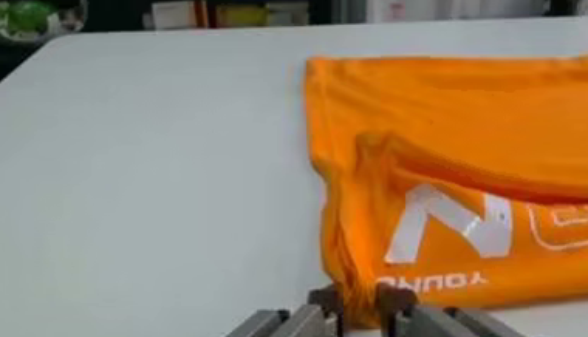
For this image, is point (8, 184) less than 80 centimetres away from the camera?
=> Yes.
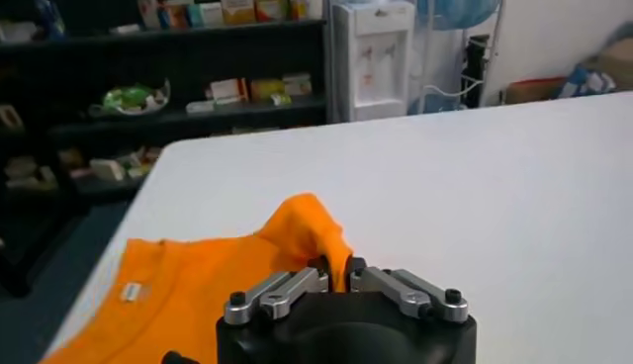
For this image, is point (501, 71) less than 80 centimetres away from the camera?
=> No.
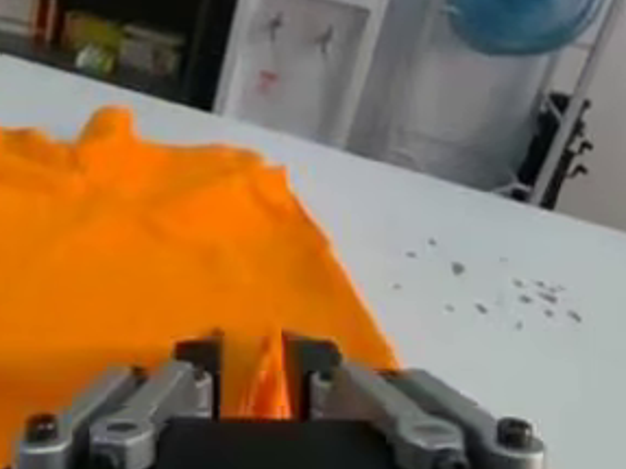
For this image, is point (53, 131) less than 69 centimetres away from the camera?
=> Yes.
